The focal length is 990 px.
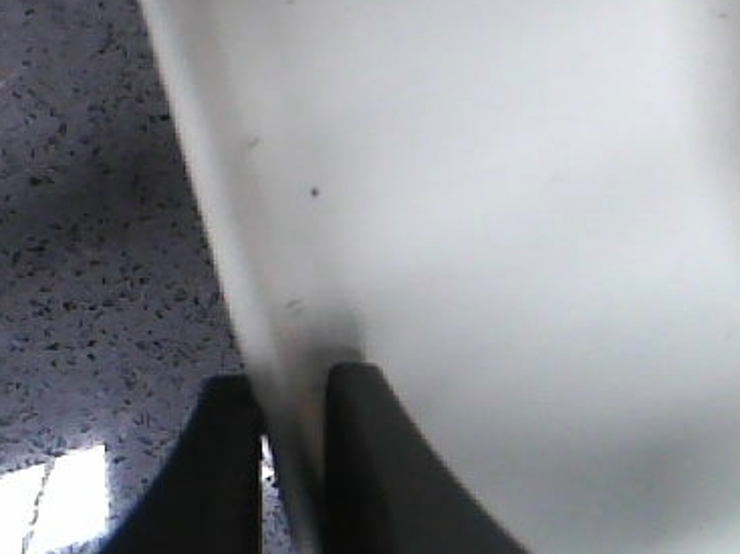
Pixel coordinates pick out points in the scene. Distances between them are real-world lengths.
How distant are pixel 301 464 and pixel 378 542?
0.034 m

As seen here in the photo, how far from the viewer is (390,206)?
12.2 cm

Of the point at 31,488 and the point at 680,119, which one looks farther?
the point at 31,488

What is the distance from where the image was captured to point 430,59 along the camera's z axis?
11.7 centimetres

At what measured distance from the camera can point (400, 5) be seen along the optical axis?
11.5 centimetres

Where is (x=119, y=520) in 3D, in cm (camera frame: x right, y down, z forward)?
(-6.6, 6.4, 26.4)

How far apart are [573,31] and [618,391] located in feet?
0.159

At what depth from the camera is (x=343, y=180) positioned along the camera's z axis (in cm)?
12.0

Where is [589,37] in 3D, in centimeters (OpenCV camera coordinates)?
(2.6, -2.9, 12.0)

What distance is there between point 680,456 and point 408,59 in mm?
67

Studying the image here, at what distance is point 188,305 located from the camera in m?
0.265

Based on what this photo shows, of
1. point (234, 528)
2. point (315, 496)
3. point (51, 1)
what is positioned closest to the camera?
point (234, 528)

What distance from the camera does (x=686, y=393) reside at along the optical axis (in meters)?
0.139

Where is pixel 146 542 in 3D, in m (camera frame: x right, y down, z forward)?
(-0.018, 0.021, 0.079)

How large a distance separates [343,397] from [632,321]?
0.046 meters

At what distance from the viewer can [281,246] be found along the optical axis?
0.396 ft

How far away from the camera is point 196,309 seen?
10.44 inches

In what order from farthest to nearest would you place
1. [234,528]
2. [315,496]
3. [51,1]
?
1. [51,1]
2. [315,496]
3. [234,528]

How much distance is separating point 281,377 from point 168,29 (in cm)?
4.6

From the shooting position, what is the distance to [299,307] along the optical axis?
0.405ft

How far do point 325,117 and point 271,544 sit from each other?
17.9 centimetres

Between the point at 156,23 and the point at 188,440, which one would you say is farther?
the point at 156,23

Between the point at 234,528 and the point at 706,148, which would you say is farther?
the point at 706,148
